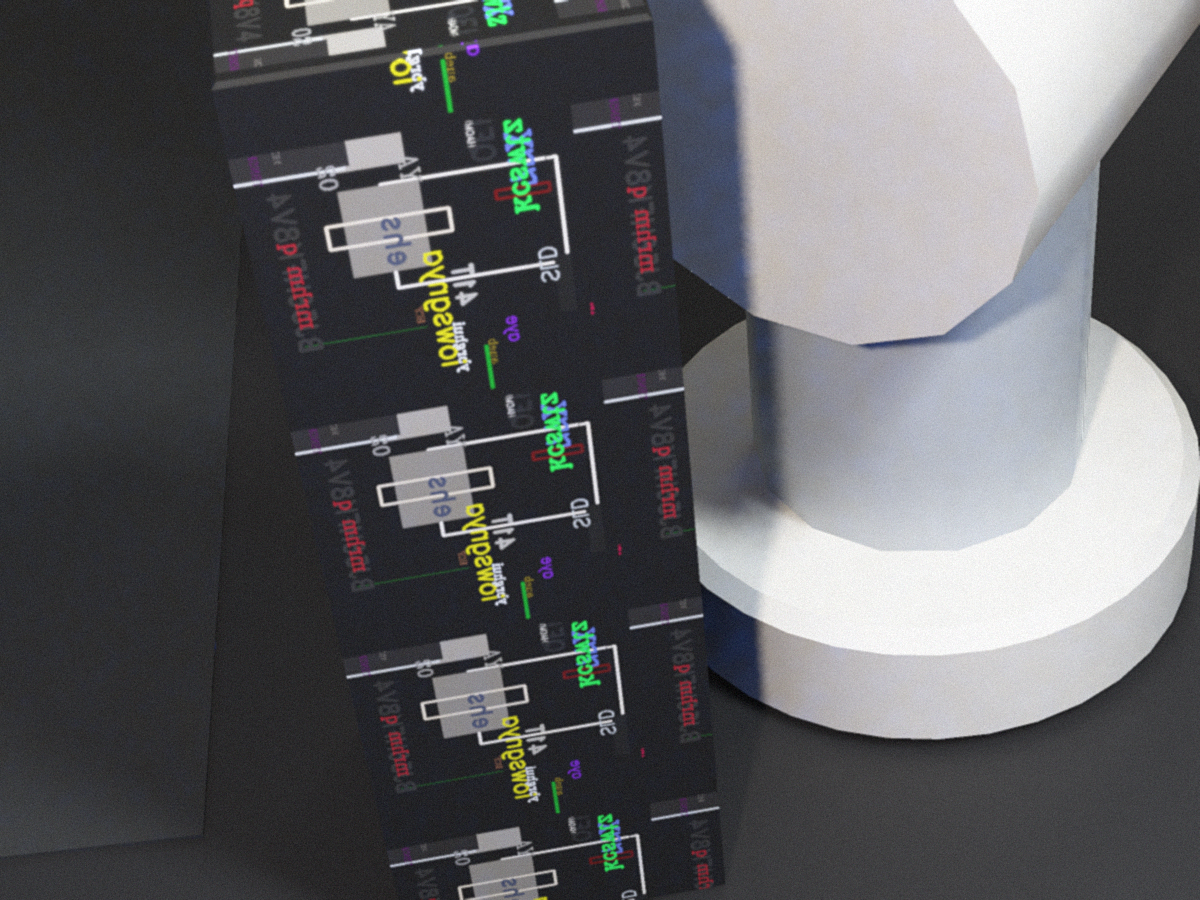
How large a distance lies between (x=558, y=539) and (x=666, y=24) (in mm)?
97

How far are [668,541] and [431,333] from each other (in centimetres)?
6.8

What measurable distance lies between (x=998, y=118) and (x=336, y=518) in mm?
135

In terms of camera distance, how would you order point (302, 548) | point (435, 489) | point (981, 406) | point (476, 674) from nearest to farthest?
point (435, 489), point (476, 674), point (981, 406), point (302, 548)

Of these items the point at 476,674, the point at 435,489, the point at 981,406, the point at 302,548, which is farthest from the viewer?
the point at 302,548

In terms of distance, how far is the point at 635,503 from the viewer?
17.42 inches

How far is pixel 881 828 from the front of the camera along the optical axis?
1.733ft

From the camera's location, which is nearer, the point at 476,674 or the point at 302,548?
the point at 476,674

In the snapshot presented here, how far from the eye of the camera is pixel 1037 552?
536 mm

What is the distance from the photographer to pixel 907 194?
0.449 meters

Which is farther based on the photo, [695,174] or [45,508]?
[45,508]

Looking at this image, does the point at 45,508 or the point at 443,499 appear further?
the point at 45,508

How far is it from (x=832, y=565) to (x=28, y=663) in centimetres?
19.4

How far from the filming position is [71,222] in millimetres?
714

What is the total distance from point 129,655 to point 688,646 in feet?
0.565

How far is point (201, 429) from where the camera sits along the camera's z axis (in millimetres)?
642

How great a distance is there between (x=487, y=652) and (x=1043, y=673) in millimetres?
136

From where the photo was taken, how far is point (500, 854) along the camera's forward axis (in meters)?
0.502

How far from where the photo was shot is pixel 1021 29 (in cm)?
42.5

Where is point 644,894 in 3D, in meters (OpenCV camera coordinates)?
(0.009, 0.093, 0.518)

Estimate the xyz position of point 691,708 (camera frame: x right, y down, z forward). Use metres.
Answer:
(0.018, 0.050, 0.481)

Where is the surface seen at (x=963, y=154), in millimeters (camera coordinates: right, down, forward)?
(64, -52, 436)

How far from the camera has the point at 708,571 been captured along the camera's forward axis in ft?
1.781
